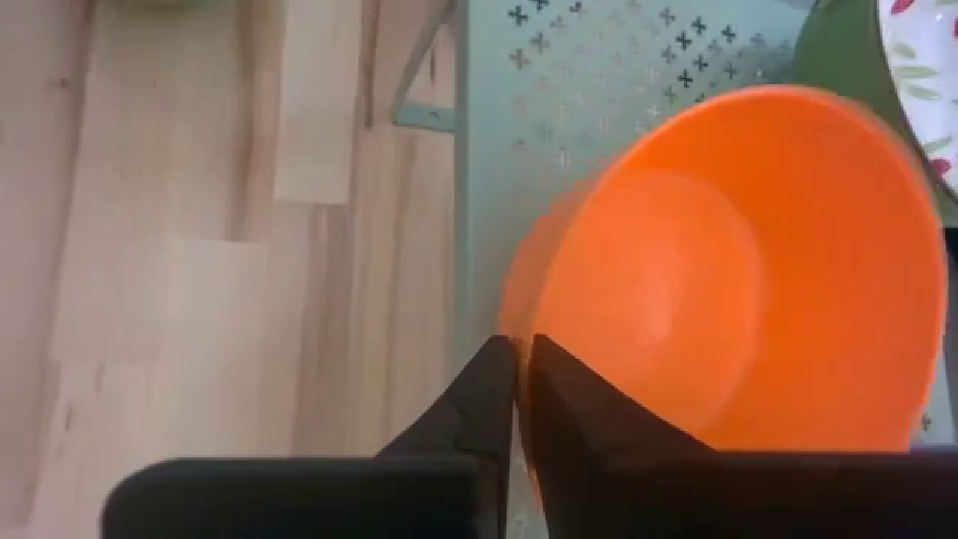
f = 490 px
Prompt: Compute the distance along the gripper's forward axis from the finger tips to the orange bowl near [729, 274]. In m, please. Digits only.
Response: 0.038

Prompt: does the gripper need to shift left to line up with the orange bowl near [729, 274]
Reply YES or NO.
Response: NO.

